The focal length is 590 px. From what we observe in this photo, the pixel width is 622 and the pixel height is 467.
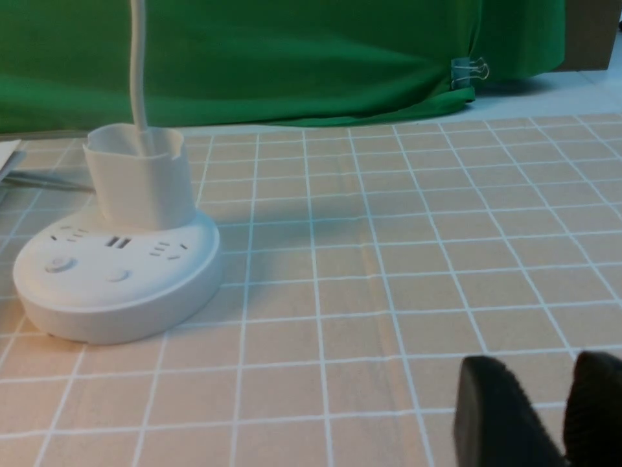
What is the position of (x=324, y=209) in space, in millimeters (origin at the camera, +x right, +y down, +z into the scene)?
(11, -20, 482)

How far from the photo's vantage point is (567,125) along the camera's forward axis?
0.60m

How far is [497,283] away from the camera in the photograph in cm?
39.9

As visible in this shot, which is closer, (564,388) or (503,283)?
(564,388)

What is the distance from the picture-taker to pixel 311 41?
23.40 inches

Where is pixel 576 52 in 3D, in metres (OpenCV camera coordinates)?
(0.315, -0.214, 0.702)

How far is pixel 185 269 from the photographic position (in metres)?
0.37

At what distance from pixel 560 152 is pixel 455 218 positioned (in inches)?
6.31

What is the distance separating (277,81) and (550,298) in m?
0.36

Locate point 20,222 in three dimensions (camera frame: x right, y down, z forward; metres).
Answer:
(-0.235, -0.009, 0.477)

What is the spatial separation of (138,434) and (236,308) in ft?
0.34

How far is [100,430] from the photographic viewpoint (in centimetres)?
30.7

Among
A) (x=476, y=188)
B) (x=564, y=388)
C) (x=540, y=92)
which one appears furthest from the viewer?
(x=540, y=92)

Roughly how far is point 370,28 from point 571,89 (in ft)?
0.85

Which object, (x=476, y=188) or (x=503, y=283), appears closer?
(x=503, y=283)

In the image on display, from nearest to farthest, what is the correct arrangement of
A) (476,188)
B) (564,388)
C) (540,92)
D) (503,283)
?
(564,388) < (503,283) < (476,188) < (540,92)

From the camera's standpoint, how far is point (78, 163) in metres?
0.56

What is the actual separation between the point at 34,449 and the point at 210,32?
0.42 meters

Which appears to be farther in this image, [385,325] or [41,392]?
[385,325]

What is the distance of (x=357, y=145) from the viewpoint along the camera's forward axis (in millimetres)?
580

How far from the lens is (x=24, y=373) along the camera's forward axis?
1.120 ft

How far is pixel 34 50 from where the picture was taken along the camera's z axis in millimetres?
584

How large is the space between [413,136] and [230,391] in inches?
14.06
